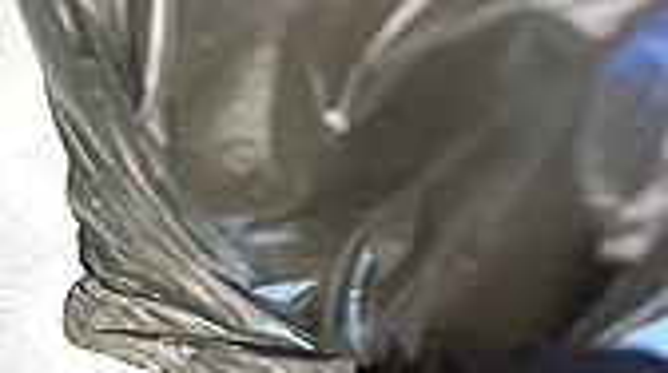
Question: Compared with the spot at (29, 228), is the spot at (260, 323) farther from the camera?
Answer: No.

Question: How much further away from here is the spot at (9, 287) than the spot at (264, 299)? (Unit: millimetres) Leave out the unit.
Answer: 410

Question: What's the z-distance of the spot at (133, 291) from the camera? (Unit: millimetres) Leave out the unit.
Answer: 163

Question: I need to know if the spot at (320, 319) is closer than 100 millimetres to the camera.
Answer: No.

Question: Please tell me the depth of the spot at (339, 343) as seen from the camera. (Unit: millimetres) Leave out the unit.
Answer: 140

